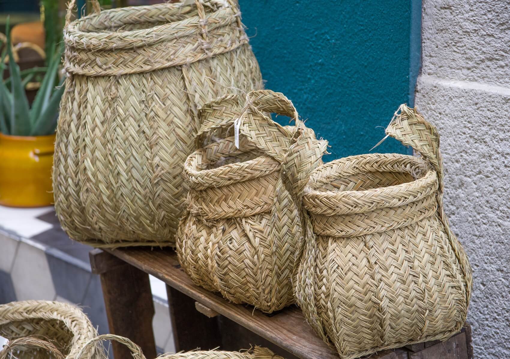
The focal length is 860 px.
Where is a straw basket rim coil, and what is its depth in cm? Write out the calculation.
Location: (370, 195)
Edges: (303, 196), (436, 175)
Size in pixels = √((436 − 303)² + (196 − 175)²) = 135 px
Real size ≈ 16.1 cm
Distance from the camera = focal length × real size / size in pixels = 860 × 16.1 / 135 = 102.6 cm
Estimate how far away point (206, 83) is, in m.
1.301
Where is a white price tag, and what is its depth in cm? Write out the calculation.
Location: (236, 132)
Edges: (236, 148), (237, 118)
Size in pixels = √((237 − 236)² + (148 − 118)²) = 30 px
Real size ≈ 3.9 cm
Distance from the camera = focal length × real size / size in pixels = 860 × 3.9 / 30 = 111.8 cm
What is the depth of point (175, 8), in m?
1.414
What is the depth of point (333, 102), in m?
1.523
